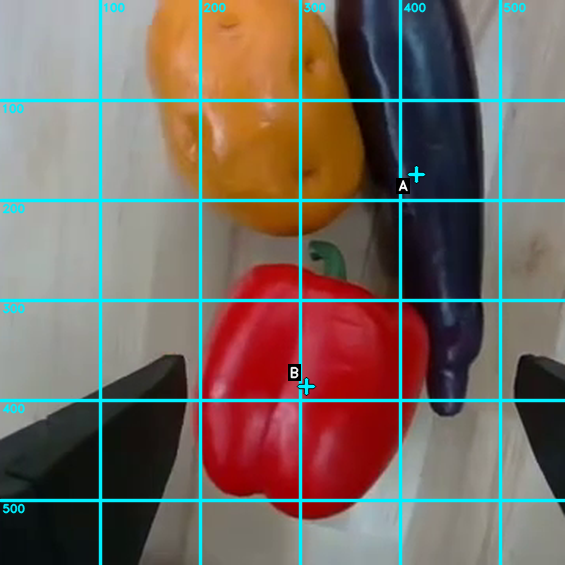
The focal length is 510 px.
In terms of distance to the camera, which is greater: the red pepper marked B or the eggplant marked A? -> The eggplant.
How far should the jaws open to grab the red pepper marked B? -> 6.3cm.
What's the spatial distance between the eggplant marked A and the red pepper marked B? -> 8.1cm.
